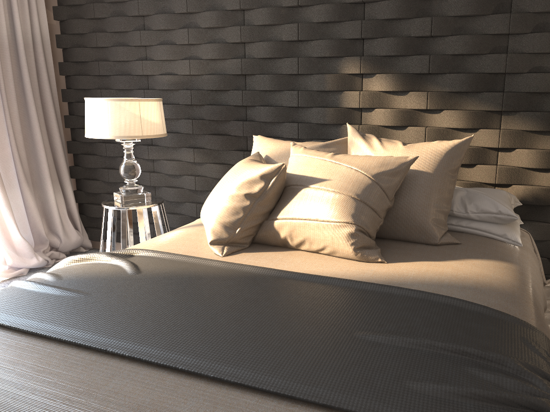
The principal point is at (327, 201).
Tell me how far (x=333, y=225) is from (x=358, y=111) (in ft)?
3.96

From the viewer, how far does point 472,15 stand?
8.26ft

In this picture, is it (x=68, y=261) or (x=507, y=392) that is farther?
(x=68, y=261)

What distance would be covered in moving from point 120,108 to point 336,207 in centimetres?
152

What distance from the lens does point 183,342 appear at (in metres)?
1.23

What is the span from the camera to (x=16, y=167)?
331cm

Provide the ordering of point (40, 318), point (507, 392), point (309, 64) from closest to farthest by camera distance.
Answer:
1. point (507, 392)
2. point (40, 318)
3. point (309, 64)

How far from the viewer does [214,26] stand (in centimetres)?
305

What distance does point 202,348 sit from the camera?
120 cm

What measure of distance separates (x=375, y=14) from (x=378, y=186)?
1.26 metres

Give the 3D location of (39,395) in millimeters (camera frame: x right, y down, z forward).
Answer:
(-681, 459, 1118)

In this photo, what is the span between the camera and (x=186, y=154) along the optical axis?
3342mm

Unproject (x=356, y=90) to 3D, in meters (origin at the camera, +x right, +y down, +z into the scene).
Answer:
(0.18, -0.67, 2.85)

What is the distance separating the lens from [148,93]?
11.0 feet

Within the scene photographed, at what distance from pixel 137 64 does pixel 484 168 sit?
2.46 metres

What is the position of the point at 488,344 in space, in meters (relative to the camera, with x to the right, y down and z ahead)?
(0.43, 0.38, 1.26)

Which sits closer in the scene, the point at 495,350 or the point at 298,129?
the point at 495,350

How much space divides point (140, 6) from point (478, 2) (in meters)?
2.22

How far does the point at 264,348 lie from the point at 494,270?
1.05 metres

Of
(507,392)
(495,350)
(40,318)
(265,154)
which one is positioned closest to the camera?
(507,392)

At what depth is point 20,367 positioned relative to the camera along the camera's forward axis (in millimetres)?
1201

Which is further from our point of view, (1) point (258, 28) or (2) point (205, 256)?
(1) point (258, 28)

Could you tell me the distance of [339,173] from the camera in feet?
6.47
